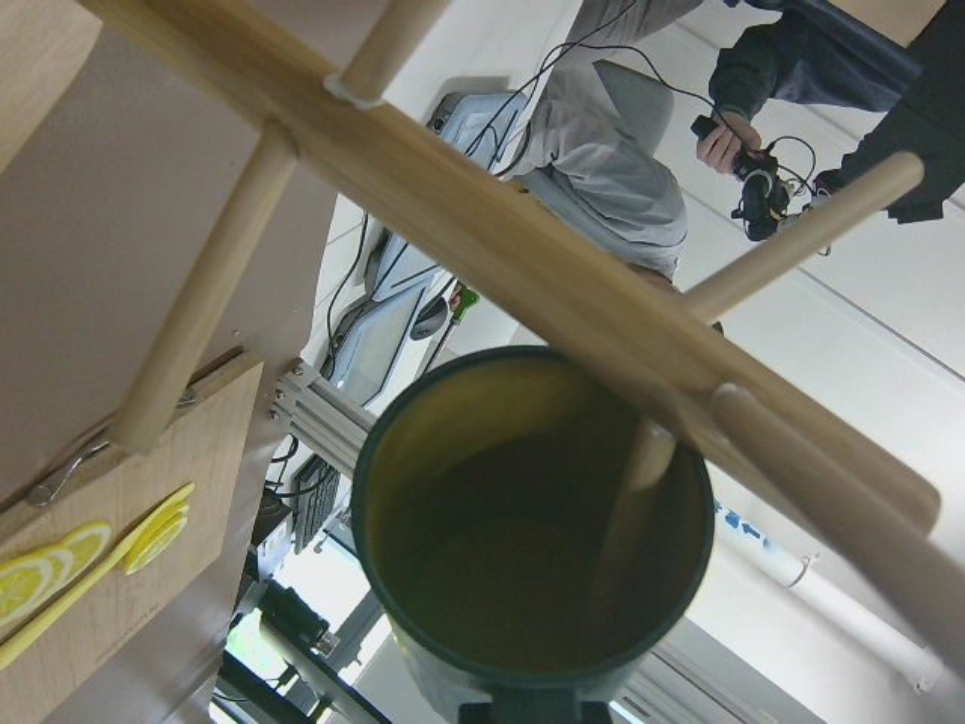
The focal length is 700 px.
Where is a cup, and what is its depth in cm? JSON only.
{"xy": [490, 466], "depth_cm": 21.0}
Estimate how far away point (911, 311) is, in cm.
222.2
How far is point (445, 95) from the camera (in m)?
0.833
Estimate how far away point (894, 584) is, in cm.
10.0
